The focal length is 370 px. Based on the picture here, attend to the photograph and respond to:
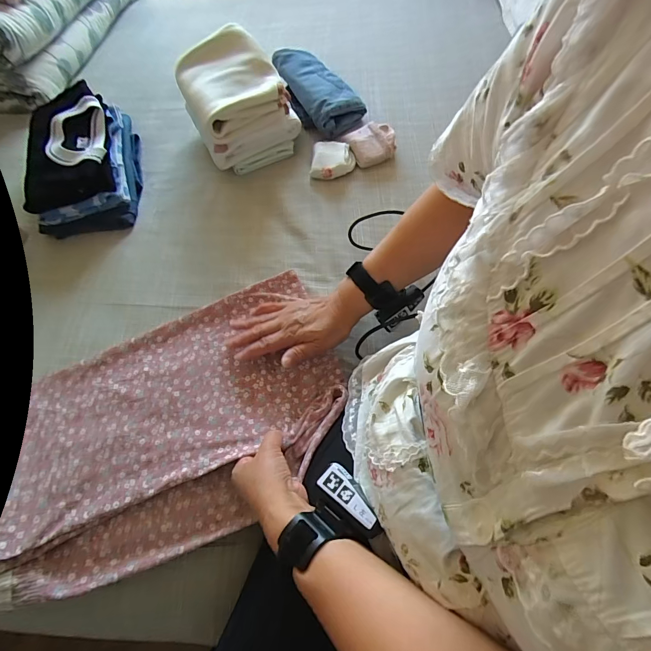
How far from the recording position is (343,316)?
0.473m

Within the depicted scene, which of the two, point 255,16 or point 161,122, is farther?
point 255,16

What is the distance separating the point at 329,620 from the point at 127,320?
45.8cm

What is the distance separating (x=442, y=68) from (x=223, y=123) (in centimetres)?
54.2

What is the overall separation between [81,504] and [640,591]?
50.2cm

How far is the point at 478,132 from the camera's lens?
10.30 inches

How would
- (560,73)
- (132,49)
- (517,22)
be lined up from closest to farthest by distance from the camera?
1. (560,73)
2. (517,22)
3. (132,49)

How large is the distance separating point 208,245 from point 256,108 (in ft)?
0.782

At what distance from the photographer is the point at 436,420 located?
205 millimetres

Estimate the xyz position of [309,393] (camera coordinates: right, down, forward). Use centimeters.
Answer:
(-2.1, 9.3, 50.2)

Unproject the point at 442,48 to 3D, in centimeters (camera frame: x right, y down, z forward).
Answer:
(27.7, -65.7, 87.5)

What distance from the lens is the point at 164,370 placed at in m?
0.498

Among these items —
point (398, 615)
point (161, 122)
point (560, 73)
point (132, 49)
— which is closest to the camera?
point (560, 73)

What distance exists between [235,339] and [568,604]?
42.7 cm

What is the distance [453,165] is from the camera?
0.310 m

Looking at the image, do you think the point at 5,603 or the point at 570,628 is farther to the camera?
the point at 5,603

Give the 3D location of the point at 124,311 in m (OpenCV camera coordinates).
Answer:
(-0.301, -0.021, 0.553)

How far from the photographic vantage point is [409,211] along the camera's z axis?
1.399 ft

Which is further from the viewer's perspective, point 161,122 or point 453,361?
point 161,122

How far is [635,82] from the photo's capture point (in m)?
0.145

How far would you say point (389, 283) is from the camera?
0.460m

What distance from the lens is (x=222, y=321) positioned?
0.541 metres

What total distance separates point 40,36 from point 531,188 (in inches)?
43.64
